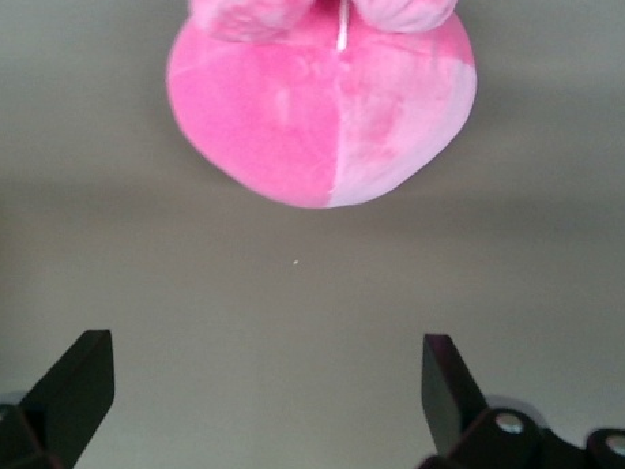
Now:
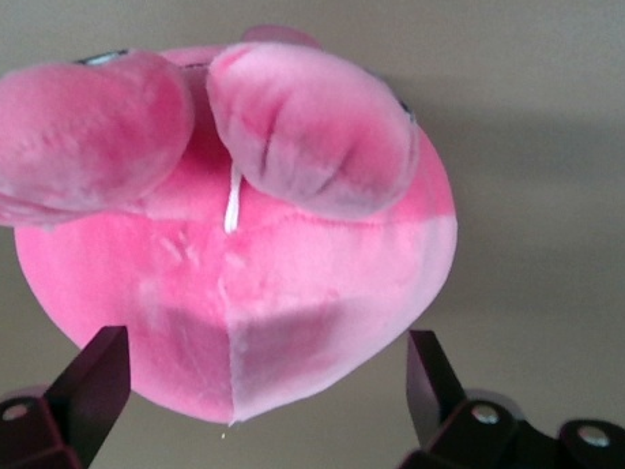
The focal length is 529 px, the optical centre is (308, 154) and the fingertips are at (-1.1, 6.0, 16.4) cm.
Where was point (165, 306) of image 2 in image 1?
[294, 106]
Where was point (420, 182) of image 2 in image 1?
[453, 33]
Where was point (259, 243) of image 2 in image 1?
[358, 57]
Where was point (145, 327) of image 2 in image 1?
[279, 124]
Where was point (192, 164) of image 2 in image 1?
[317, 10]
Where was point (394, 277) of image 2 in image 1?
[436, 94]
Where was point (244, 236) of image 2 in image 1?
[349, 53]
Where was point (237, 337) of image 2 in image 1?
[345, 117]
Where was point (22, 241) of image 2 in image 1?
[180, 85]
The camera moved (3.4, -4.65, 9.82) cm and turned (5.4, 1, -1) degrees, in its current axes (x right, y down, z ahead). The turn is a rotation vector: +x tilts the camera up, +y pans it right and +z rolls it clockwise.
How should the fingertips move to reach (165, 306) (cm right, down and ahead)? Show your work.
In image 1: (294, 106)
Lens distortion: small
Without the rotation = (294, 106) rotated by (-5.4, -1, 1) degrees = (285, 156)
Disparity in y = 156 - 306 = -150 px
Pixels from centre = 156 - 154 = 2 px
Depth = (focal length * move down - pixels from centre * move ahead) / disparity = (529 * (-4.65) - 2 * 9.82) / (-150) = (-2459.85 - 19.64) / (-150) = -2479.49 / (-150) = 16.5 cm
Right of the camera = (x - centre x) * depth / focal length = (165 - 308) * 16.5 / 529 = -4.5 cm
Down from the camera = (y - centre y) * depth / focal length = (306 - 154) * 16.5 / 529 = 4.7 cm
From the fingertips = (right, down, depth) - fingertips = (-4.5, 4.7, 16.5) - (-1.1, 6.0, 16.4) = (-3.4, -1.3, 0.1) cm
Between the fingers? maybe
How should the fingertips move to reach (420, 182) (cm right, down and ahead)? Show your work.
In image 1: (453, 33)
Lens distortion: small
Without the rotation = (453, 33) rotated by (-5.4, -1, 1) degrees = (442, 87)
Disparity in y = 87 - 182 = -95 px
Pixels from centre = 87 - 154 = -67 px
Depth = (focal length * move down - pixels from centre * move ahead) / disparity = (529 * (-4.65) - (-67) * 9.82) / (-95) = (-2459.85 - (-657.94)) / (-95) = -1801.91 / (-95) = 19.0 cm
Right of the camera = (x - centre x) * depth / focal length = (420 - 308) * 19.0 / 529 = 4.0 cm
Down from the camera = (y - centre y) * depth / focal length = (182 - 154) * 19.0 / 529 = 1.0 cm
From the fingertips = (right, down, depth) - fingertips = (4.0, 1.0, 19.0) - (-1.1, 6.0, 16.4) = (5.1, -5.0, 2.6) cm
Between the fingers? no
